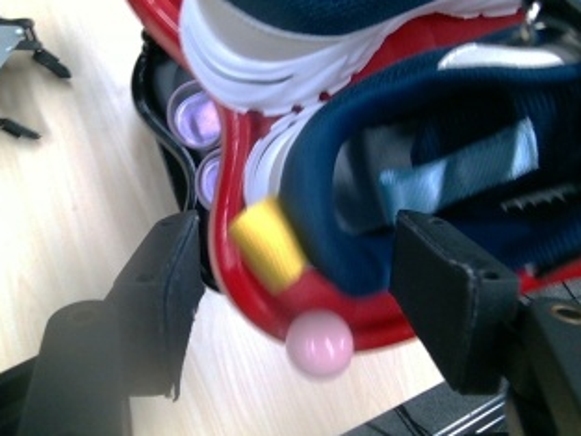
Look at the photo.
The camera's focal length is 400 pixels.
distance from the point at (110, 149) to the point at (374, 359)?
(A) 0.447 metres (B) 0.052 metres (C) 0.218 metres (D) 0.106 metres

A

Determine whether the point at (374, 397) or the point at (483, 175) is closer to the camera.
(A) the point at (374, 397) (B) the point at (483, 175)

B

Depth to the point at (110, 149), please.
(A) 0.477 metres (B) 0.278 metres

A

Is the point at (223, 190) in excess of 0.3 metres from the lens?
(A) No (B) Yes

A

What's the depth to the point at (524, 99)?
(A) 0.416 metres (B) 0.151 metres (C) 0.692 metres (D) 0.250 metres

B

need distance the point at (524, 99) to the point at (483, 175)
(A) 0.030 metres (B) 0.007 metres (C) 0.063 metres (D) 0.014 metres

A

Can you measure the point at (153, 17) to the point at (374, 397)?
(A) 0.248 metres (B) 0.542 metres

B

